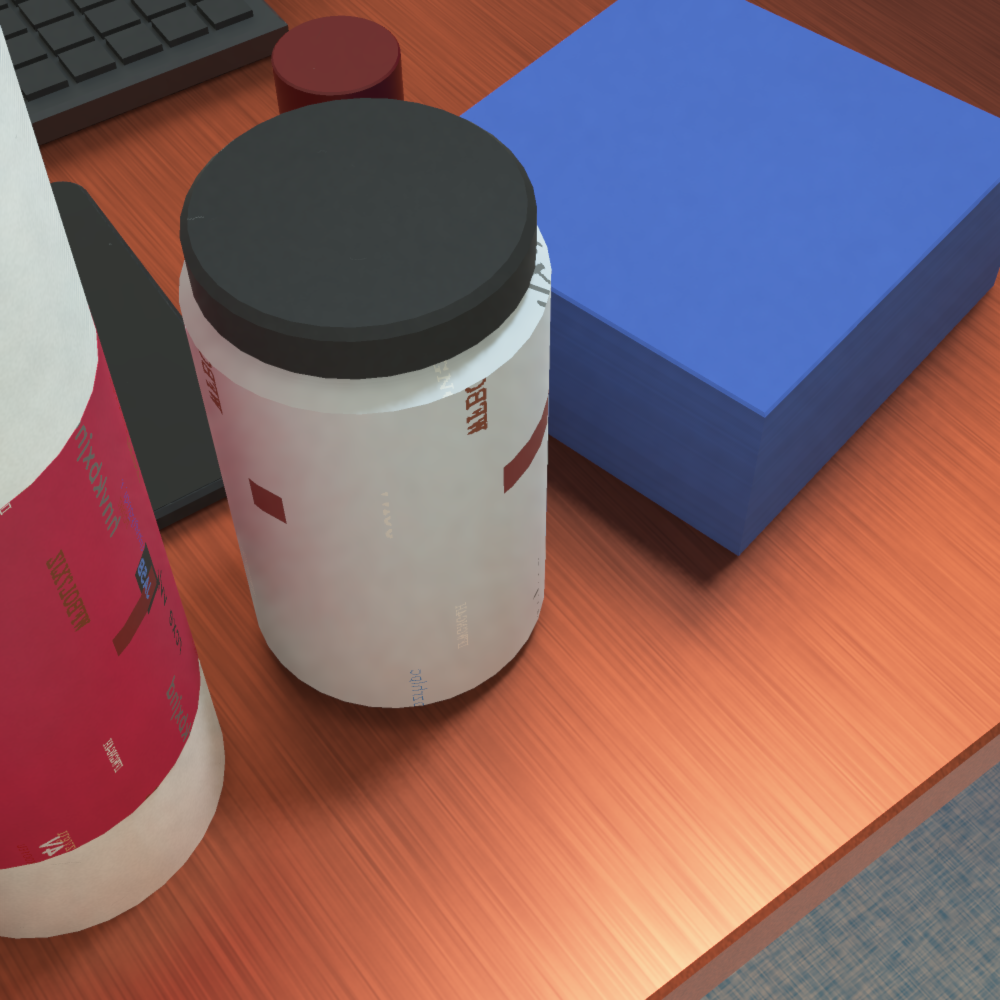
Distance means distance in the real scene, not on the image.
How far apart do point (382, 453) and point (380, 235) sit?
4.6cm

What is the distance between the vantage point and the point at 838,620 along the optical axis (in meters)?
0.433

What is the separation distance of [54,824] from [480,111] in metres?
0.252

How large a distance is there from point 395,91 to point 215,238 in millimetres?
193

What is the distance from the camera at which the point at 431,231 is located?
32.0 centimetres

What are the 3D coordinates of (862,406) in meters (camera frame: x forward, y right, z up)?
(0.465, 0.110, 0.028)

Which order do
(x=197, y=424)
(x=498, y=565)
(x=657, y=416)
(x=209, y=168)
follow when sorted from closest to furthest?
(x=209, y=168)
(x=498, y=565)
(x=657, y=416)
(x=197, y=424)

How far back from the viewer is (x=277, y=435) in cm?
32.7

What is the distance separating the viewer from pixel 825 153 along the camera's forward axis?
460 millimetres

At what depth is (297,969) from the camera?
0.373 m

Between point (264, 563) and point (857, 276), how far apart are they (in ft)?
0.599

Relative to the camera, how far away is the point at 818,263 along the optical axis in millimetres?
431

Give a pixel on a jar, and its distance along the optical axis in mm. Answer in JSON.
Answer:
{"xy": [376, 390], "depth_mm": 315}

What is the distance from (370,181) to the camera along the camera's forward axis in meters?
0.330

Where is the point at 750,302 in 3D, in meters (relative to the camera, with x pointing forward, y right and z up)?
(0.422, 0.069, 0.054)

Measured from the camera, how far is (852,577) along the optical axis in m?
0.442

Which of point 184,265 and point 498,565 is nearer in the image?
point 184,265

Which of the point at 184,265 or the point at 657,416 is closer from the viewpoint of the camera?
the point at 184,265
